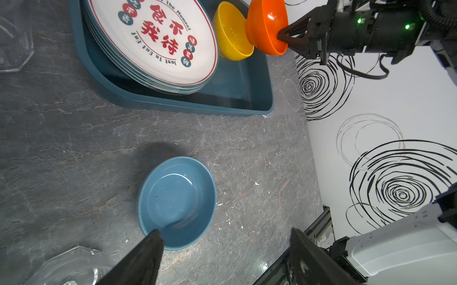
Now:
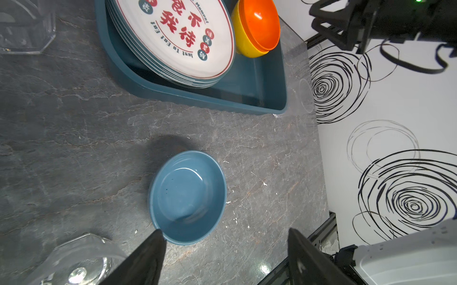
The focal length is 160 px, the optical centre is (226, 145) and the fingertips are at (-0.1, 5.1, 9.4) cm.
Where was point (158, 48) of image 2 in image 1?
[139, 58]
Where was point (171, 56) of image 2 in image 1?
[153, 65]
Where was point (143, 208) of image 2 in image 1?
[133, 217]
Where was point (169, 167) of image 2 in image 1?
[157, 174]
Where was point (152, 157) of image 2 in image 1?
[140, 165]
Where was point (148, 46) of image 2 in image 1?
[129, 57]
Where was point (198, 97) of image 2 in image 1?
[183, 104]
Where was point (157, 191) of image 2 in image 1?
[146, 199]
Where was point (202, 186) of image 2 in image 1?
[192, 190]
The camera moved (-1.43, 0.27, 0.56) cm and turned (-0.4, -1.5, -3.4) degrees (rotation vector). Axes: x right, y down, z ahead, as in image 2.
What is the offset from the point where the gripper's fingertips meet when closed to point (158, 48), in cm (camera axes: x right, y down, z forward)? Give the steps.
Same point in image 1: (139, 58)
Lens distortion: small
With the camera's turn undone = (139, 58) rotated by (0.4, 1.5, 3.4) degrees = (149, 53)
Disparity in x = 149 - 158 = -9 px, too small to triangulate
Estimated depth: about 22.1 cm
Right of the camera: about -9.5 cm
Down from the camera: about -12.6 cm
From the fingertips = (right, down, depth) - fingertips = (-9.5, -12.6, 22.1) - (-0.1, 5.1, 9.4) = (-9.4, -17.7, 12.7) cm
Is that point where the fingertips would close? no
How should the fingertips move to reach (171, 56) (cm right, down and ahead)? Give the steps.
Same point in image 1: (153, 65)
Lens distortion: small
With the camera's turn undone = (153, 65) rotated by (0.4, 1.5, 3.4) degrees = (163, 60)
Disparity in x = 163 - 171 = -8 px, too small to triangulate
Estimated depth: about 23.4 cm
Right of the camera: about -8.1 cm
Down from the camera: about -12.3 cm
From the fingertips = (right, down, depth) - fingertips = (-8.1, -12.3, 23.4) - (-0.1, 5.1, 9.4) = (-8.0, -17.4, 14.0) cm
Is that point where the fingertips would close? no
